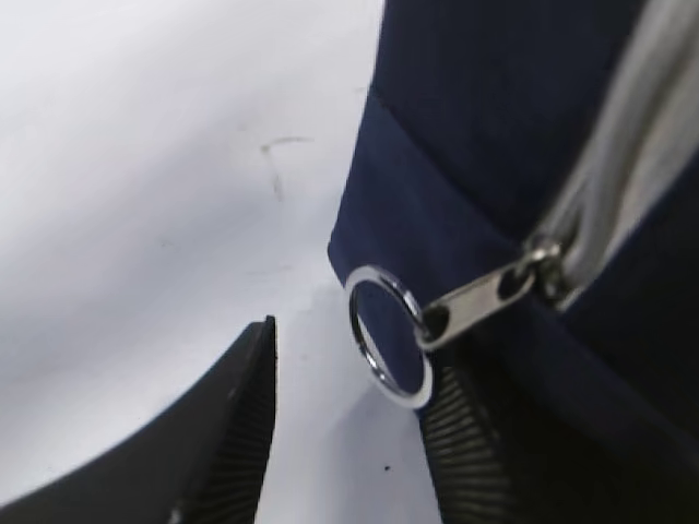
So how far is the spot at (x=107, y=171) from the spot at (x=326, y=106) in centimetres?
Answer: 9.1 cm.
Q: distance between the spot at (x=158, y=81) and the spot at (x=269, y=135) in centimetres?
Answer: 5.9 cm.
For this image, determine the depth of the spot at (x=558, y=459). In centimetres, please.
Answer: 6.9 cm.
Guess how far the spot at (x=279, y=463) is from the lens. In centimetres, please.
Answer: 15.4 cm.
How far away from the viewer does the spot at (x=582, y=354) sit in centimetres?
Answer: 7.8 cm.
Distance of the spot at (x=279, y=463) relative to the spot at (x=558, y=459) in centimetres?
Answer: 10.4 cm.
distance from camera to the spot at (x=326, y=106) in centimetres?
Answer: 22.8 cm.
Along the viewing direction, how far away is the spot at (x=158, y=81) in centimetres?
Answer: 23.4 cm.
